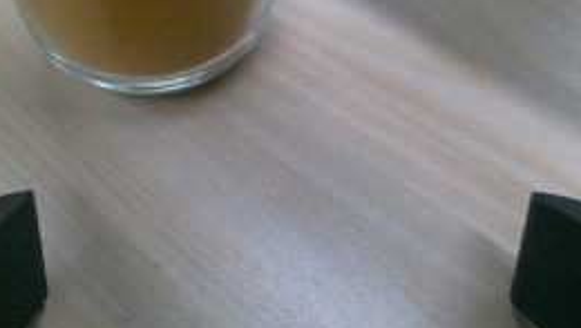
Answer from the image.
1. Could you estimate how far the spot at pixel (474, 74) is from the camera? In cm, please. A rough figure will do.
The spot at pixel (474, 74) sits about 15 centimetres away.
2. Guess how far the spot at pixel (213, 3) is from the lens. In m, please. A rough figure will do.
I'd estimate 0.12 metres.
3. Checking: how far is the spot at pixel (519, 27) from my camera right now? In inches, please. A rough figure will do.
Around 6 inches.
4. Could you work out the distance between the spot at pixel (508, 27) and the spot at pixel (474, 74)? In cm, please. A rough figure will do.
It's about 2 centimetres.
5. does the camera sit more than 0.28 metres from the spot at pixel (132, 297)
No.
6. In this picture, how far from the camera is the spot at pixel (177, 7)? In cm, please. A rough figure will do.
It's 12 centimetres away.
